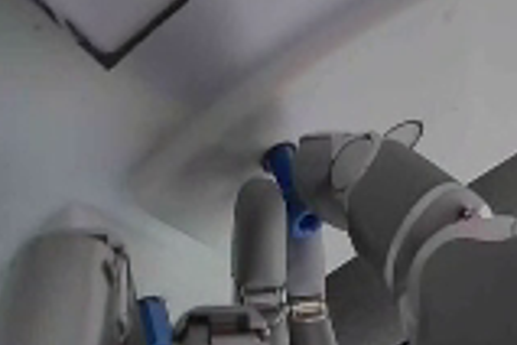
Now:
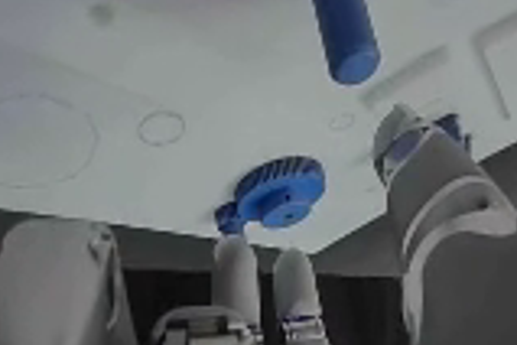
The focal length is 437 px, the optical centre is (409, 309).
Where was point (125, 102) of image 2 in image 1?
out of view
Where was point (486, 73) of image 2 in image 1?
[179, 232]
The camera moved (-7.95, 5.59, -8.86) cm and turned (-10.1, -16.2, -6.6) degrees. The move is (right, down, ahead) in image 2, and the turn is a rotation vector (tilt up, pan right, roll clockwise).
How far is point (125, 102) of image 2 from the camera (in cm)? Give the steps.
Same point in image 1: out of view, so can't triangulate
Estimated depth ≈ 15.2 cm
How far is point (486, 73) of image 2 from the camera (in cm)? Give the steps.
Same point in image 1: (179, 232)
Lens distortion: too large to triangulate
Estimated depth ≈ 23.9 cm
